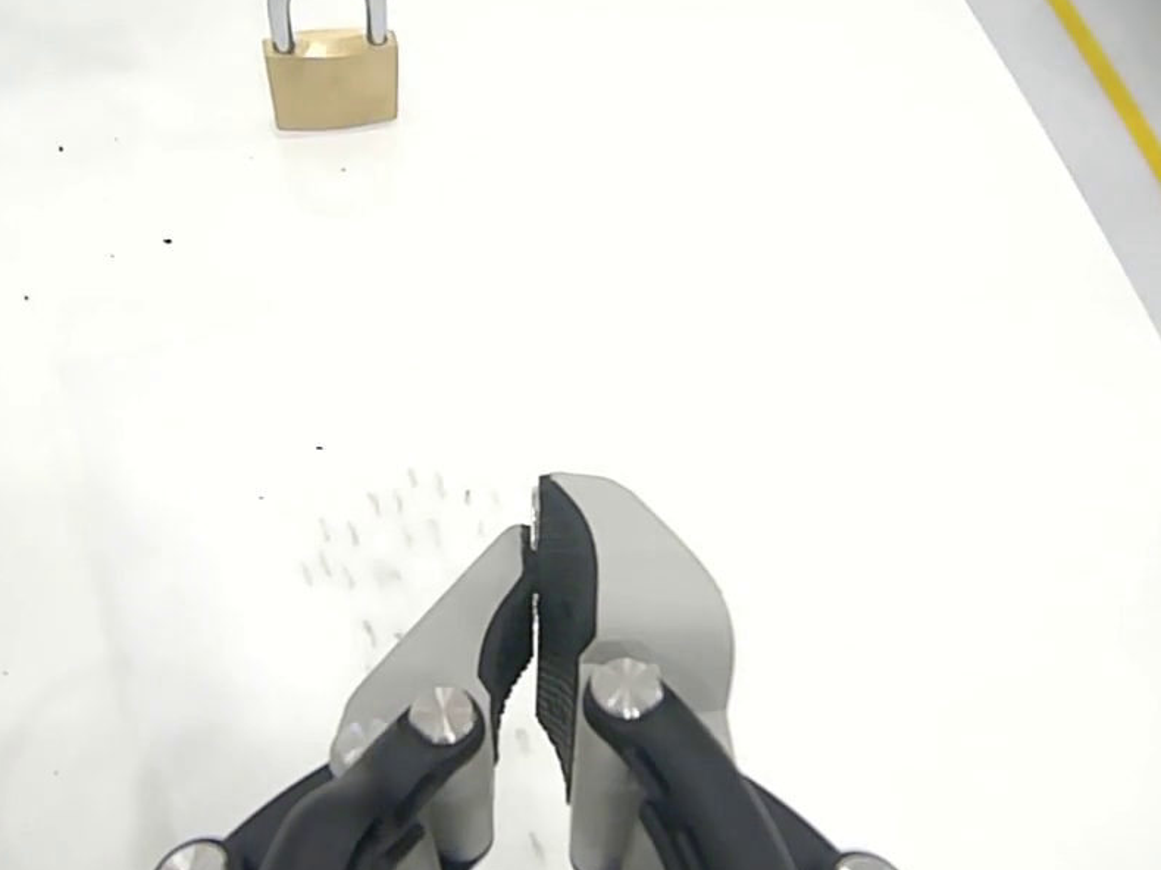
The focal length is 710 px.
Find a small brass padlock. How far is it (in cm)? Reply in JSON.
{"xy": [324, 75], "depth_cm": 23.2}
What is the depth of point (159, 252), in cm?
23.0
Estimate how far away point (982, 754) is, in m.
0.234
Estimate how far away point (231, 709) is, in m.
0.196
